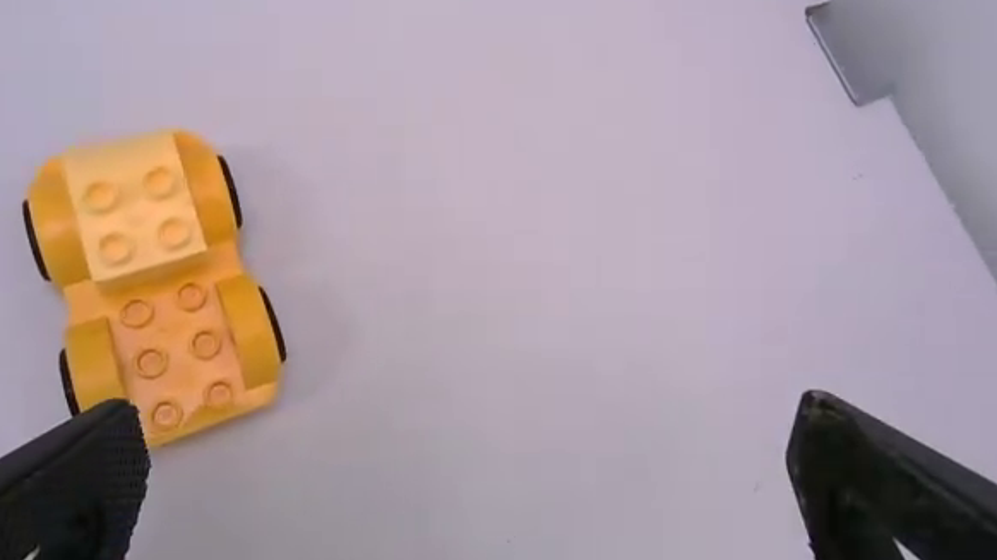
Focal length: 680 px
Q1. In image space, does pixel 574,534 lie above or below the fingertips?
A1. below

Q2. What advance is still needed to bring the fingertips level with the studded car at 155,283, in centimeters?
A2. 10.0

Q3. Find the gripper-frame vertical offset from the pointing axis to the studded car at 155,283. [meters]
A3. 0.043 down

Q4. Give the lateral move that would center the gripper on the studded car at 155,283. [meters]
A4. 0.095 to the left

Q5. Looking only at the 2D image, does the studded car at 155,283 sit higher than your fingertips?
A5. yes

